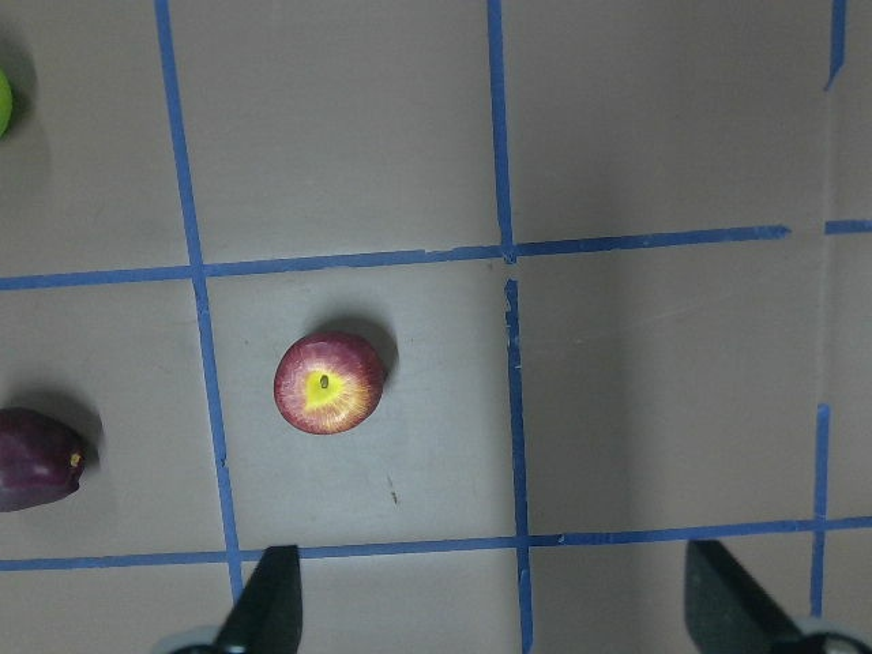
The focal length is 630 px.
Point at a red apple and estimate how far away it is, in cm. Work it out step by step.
Pixel: (329, 384)
Opposite edges: (274, 382), (383, 382)
Span in the image = 383 − 274 = 109 px
True span ≈ 7.6 cm
Depth = focal length × true span / span in the image = 630 × 7.6 / 109 = 43.9 cm
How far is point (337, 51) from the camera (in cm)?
45.2
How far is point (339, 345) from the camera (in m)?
0.44
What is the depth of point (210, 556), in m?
0.53
